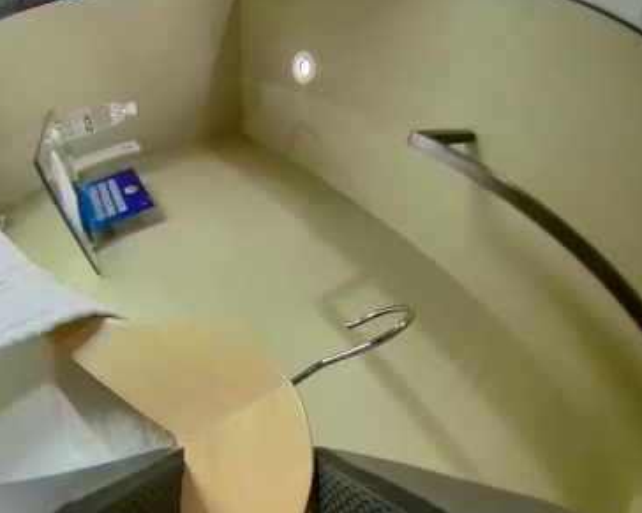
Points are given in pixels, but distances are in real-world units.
Q: Straight-line distance, the spot at <311, 124> to the spot at <141, 282>?
A: Approx. 63.1 cm
Q: Is the spot at <427, 221> located more distant from the camera compared to the spot at <141, 282>?
A: Yes
Q: What is the distance between the camera and the spot at <364, 235>?
A: Approx. 64.2 cm
Q: Order the spot at <127, 214> and the spot at <247, 73> by distance to the camera: which is closest?
A: The spot at <127, 214>
Q: depth of the spot at <311, 124>
A: Approx. 76.7 cm
Q: Report the depth value at the spot at <334, 203>.
A: Approx. 72.4 cm
Q: How far is it from the spot at <247, 73> over to the spot at <127, 214>?
A: Approx. 70.7 cm
Q: Checking: how far is the spot at <364, 235> from the spot at <334, 203>?
A: Approx. 13.8 cm
